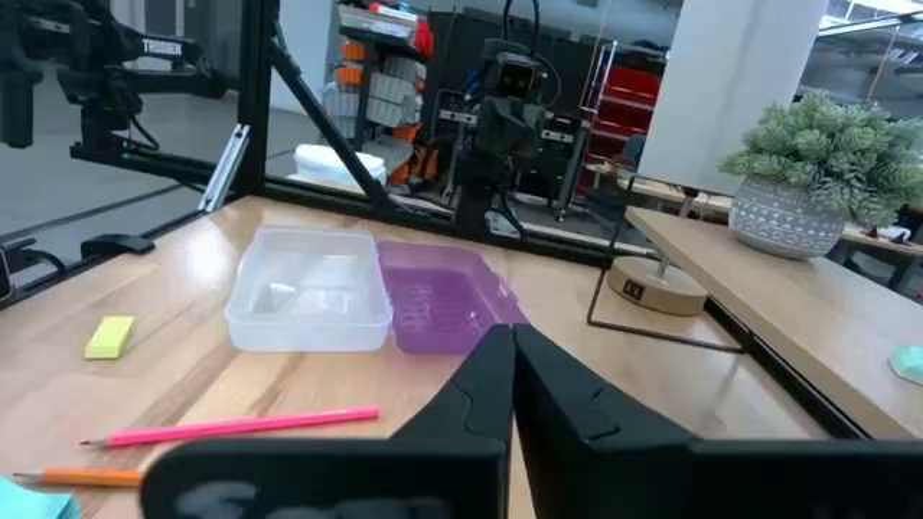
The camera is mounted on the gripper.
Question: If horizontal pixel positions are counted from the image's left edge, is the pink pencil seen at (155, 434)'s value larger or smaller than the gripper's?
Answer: Smaller.

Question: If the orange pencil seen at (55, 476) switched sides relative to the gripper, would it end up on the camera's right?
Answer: Yes.

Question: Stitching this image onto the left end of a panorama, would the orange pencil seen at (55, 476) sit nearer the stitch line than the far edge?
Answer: No.

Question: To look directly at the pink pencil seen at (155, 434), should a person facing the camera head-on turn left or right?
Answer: Right.

